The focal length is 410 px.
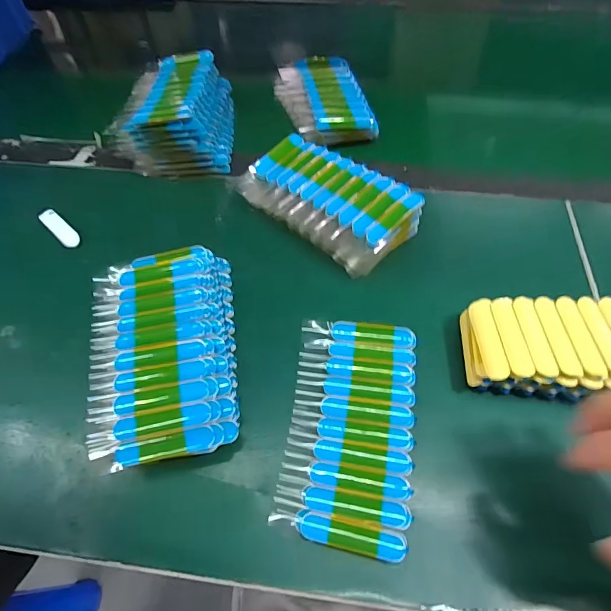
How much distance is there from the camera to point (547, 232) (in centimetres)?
41.1

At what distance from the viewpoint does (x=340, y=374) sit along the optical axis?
12.05 inches

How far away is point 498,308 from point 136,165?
0.369 m

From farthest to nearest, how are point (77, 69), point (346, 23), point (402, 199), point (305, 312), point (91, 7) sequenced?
1. point (346, 23)
2. point (77, 69)
3. point (91, 7)
4. point (305, 312)
5. point (402, 199)

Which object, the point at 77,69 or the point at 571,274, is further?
the point at 77,69

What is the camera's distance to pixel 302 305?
39.7cm

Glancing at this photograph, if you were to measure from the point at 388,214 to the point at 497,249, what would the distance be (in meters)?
0.143

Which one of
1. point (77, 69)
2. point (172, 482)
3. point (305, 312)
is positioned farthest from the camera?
point (77, 69)

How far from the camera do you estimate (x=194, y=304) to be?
315 millimetres

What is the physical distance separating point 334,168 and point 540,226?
0.214m

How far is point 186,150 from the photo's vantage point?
16.40 inches

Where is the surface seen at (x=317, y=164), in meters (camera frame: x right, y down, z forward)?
(0.012, -0.132, 0.387)

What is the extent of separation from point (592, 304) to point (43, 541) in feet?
1.311

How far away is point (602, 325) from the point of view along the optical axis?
289 millimetres

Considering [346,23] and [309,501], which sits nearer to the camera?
[309,501]

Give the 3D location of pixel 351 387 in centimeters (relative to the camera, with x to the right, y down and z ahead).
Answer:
(3.3, 6.0, 30.0)

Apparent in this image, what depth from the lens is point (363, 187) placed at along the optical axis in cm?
36.3

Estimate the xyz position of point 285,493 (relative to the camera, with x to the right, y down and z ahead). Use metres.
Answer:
(-0.013, 0.121, 0.266)

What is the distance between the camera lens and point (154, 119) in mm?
411

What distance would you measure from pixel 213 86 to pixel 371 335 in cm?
34.6

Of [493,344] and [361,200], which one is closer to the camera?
[493,344]

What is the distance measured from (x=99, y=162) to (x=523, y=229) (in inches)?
17.86

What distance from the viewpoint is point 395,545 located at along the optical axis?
243 millimetres
